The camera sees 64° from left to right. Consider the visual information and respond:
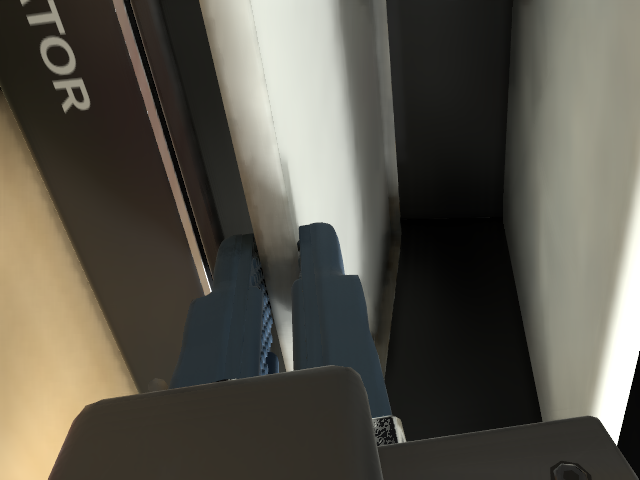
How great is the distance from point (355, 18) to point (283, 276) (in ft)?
0.665

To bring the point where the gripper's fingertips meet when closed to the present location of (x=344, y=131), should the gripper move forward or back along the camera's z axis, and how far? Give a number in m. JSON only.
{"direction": "forward", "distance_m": 0.097}

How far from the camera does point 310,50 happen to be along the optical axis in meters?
0.192

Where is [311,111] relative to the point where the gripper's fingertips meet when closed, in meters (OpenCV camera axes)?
(0.008, -0.056, 0.034)

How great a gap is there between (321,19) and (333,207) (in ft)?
0.254

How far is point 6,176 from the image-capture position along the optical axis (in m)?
0.152

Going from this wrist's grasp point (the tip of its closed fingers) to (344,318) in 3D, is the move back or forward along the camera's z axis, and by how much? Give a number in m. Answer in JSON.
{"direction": "back", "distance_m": 0.047}

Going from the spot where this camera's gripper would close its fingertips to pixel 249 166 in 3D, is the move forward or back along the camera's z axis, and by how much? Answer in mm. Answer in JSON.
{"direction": "back", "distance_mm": 31}

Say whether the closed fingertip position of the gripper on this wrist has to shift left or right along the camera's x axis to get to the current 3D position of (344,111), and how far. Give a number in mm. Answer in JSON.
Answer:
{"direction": "right", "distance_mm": 23}

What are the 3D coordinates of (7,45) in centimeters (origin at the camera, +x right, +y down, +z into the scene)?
(-8.4, -5.2, 13.9)

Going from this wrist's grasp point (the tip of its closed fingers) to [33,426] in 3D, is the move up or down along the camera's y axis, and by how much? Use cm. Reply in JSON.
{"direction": "down", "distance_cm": 4.9}

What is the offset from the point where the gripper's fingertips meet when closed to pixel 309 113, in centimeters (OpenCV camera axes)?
(0.7, -5.5, 3.1)

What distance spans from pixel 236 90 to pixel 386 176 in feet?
1.058

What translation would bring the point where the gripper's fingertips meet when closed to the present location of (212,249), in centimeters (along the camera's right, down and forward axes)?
(-2.3, -0.5, 0.4)

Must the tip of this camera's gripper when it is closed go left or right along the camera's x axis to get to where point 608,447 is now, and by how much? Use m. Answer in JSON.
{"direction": "right", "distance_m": 0.048}

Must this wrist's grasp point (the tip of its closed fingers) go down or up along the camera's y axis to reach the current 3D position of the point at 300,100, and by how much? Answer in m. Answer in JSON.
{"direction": "up", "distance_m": 0.056}

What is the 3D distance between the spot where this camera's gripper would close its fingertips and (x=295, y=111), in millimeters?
53

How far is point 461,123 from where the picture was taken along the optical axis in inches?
17.24

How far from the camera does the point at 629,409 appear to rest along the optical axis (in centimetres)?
28.6

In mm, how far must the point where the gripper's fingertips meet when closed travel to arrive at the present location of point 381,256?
240
